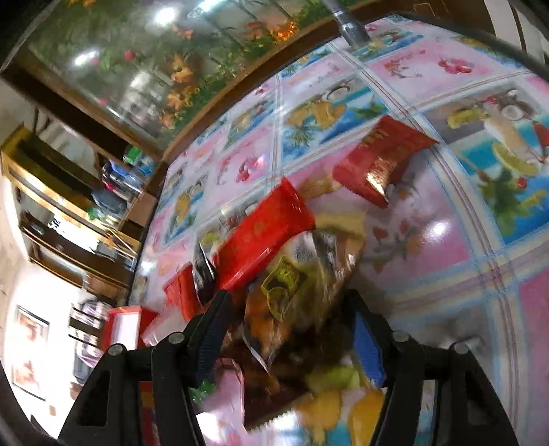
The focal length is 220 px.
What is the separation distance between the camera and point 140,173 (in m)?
1.383

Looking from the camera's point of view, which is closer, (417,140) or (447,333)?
(447,333)

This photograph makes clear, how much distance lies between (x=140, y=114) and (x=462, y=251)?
1639 millimetres

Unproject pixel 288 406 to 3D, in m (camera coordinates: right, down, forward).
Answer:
(0.007, 0.105, 0.096)

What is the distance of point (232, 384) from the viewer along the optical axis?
0.453 ft

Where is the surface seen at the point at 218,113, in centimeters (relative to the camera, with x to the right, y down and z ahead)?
(-32.9, -63.5, 115.4)

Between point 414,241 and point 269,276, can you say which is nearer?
point 414,241

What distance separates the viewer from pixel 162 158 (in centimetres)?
137.7

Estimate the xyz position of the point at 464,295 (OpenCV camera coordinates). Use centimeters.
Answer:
(9.3, 3.4, 7.5)

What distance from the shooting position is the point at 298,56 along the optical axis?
0.429 m

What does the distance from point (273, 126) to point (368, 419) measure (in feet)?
1.111

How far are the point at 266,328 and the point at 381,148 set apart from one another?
13.1 centimetres

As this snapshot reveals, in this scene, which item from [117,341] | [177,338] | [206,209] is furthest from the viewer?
[117,341]

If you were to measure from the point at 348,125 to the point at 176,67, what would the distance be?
1.277 m

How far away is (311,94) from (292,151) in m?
0.127

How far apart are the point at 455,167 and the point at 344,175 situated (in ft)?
0.262

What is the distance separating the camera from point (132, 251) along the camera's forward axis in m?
1.914

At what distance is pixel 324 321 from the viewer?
9.2cm

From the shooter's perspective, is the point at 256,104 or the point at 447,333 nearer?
the point at 447,333

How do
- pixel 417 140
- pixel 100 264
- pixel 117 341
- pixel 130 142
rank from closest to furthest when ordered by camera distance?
pixel 417 140, pixel 117 341, pixel 130 142, pixel 100 264

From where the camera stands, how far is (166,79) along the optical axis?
100.4 cm

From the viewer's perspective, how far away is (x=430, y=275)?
93mm

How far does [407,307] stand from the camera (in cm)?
9.4
